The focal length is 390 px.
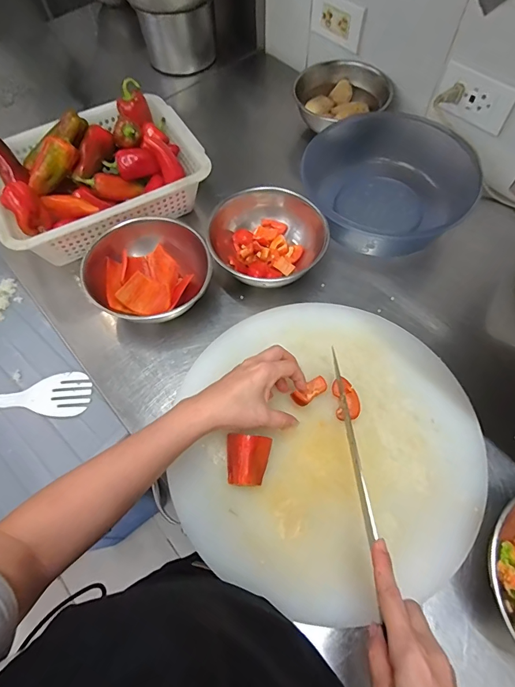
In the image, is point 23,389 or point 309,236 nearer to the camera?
point 309,236

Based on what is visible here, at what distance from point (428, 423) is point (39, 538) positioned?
42.3cm

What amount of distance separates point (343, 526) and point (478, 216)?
0.560 meters

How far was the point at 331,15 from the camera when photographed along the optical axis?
705mm

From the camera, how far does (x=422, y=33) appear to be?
613 mm

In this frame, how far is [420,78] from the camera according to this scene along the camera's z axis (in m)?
0.654

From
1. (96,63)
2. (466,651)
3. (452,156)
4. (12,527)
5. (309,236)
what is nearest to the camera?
(12,527)

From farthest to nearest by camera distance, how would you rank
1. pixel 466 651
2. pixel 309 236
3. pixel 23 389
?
1. pixel 23 389
2. pixel 309 236
3. pixel 466 651

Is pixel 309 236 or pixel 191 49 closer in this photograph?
pixel 309 236

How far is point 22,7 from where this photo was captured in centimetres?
128.9

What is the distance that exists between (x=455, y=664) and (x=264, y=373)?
1.136 feet

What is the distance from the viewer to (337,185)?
662mm

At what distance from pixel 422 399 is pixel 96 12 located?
1.307 metres

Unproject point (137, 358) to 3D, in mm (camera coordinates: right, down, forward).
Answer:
(-168, 21, 543)

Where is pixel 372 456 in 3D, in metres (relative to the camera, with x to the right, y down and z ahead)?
(0.134, 0.133, 0.454)

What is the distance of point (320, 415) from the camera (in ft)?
1.580

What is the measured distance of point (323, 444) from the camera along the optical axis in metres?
0.466

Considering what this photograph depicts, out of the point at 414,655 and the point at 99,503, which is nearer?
the point at 414,655

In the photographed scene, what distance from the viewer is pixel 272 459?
458 millimetres

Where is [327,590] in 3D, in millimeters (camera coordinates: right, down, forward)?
(70, 248, 390)

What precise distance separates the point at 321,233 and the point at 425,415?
0.935 ft

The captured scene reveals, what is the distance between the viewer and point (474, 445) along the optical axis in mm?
454

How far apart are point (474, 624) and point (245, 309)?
0.451 m
